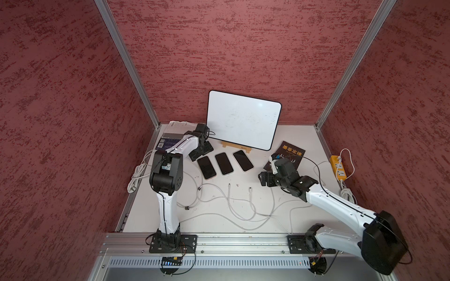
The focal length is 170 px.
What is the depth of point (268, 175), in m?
0.75
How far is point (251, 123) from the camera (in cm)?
98.1
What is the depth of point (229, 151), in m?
1.07
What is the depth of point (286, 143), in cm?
109.9
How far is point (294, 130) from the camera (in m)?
1.22
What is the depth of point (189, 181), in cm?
95.2
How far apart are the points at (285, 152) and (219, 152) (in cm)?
40.7
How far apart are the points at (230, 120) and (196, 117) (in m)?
0.34
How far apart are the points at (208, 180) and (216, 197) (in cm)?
11.6
